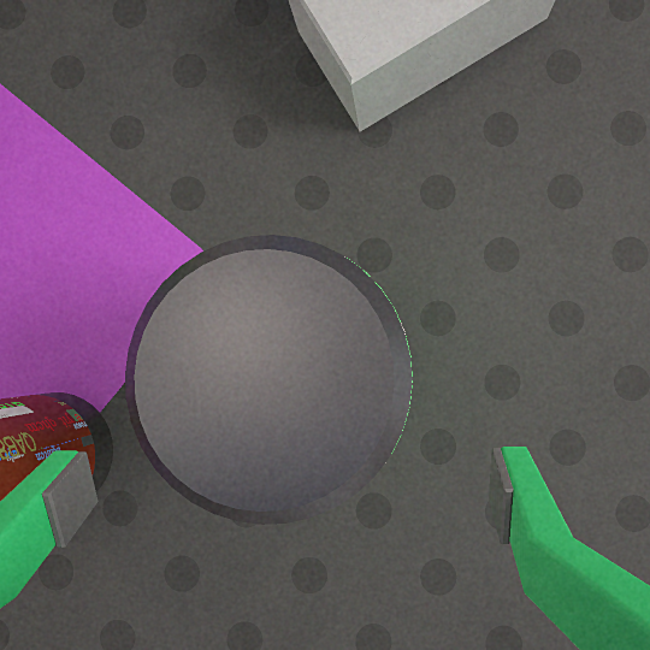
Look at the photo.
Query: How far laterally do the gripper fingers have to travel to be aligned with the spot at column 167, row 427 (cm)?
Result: Left by 2.8 centimeters.
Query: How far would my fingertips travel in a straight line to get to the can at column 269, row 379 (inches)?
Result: Approx. 0.8 inches.
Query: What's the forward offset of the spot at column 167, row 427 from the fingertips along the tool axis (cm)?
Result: Approx. 0.7 centimeters.
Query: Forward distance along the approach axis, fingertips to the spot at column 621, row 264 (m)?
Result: Approx. 0.137 meters.
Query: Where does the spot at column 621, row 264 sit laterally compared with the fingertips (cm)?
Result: Right by 12.1 centimeters.
